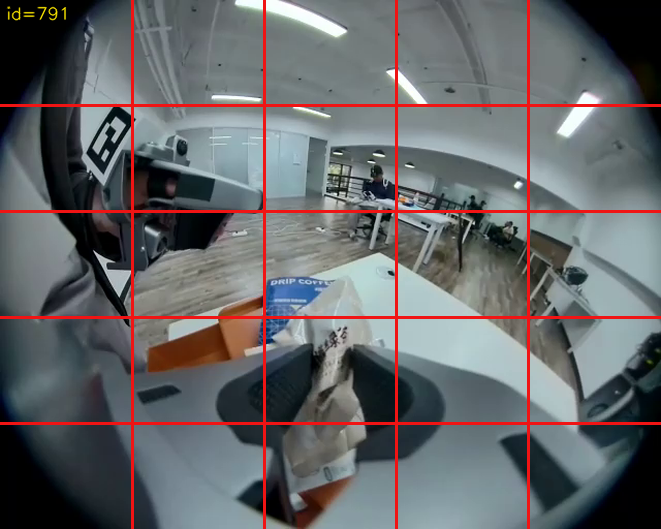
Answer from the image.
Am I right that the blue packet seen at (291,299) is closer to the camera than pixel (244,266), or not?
Yep.
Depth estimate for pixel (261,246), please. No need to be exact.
Around 2.0 metres.
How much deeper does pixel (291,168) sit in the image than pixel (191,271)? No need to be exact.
Around 3.4 metres.
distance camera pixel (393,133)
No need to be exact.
Around 3.4 metres.
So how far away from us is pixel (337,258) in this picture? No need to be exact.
Around 2.0 metres.
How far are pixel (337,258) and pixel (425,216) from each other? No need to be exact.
Around 1.2 metres.
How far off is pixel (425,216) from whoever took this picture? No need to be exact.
Around 1.6 metres.
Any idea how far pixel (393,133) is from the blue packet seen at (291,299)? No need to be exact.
Around 5.3 metres.
